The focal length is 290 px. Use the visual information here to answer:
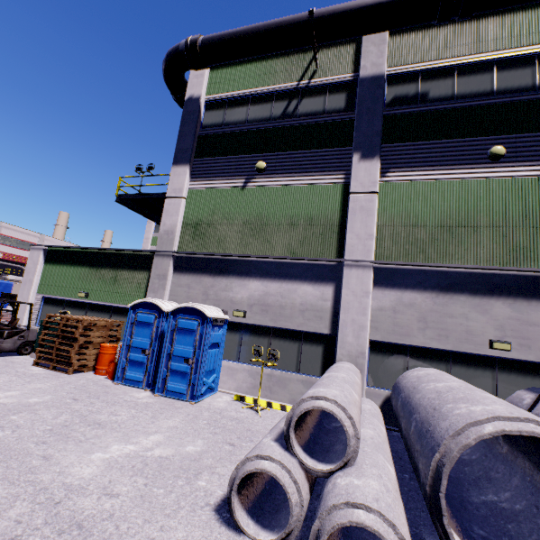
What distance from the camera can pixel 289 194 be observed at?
1138 centimetres

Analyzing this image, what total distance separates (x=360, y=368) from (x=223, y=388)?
4.96m

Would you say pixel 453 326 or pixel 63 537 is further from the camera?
pixel 453 326

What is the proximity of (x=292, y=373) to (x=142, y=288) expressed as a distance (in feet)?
24.4

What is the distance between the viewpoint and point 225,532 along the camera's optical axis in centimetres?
367

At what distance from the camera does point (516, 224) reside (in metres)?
8.87

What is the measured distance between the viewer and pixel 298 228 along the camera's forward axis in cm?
1096

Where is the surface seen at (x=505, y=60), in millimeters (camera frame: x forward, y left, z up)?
(10085, -8091, 7194)

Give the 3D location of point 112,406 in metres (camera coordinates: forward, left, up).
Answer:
(7.58, 4.19, -3.62)

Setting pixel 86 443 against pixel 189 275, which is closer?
pixel 86 443

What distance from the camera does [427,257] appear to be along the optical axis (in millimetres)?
9415

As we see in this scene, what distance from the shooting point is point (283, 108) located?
12440mm

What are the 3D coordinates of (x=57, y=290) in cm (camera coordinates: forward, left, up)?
(1417, 1055, -103)

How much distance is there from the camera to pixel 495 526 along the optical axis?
443 cm

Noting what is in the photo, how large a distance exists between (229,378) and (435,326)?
23.5 feet

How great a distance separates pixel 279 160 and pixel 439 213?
623 cm

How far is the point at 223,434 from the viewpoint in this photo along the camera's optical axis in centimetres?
672

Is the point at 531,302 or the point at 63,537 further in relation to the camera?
the point at 531,302

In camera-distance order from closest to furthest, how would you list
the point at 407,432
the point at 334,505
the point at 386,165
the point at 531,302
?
1. the point at 334,505
2. the point at 407,432
3. the point at 531,302
4. the point at 386,165

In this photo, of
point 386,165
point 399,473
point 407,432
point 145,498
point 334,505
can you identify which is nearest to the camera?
point 334,505

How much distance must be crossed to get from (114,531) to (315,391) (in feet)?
10.0

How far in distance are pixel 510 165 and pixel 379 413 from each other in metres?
8.67

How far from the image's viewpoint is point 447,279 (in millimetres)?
9110
